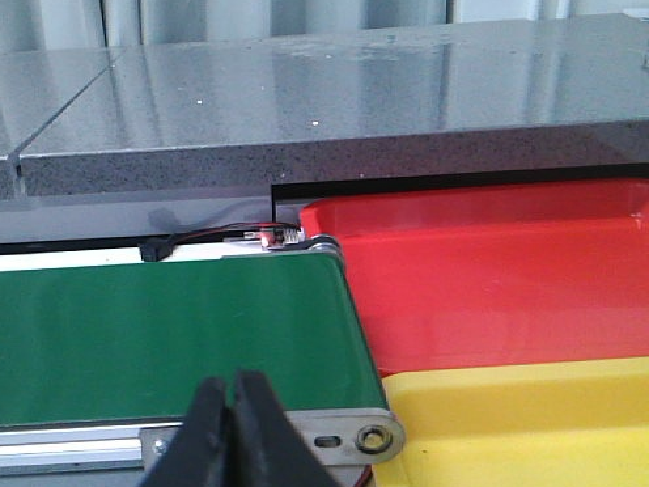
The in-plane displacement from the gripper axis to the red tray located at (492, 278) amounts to 8.0 inches right and 4.8 inches down.
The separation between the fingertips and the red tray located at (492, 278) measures 16.7 inches.
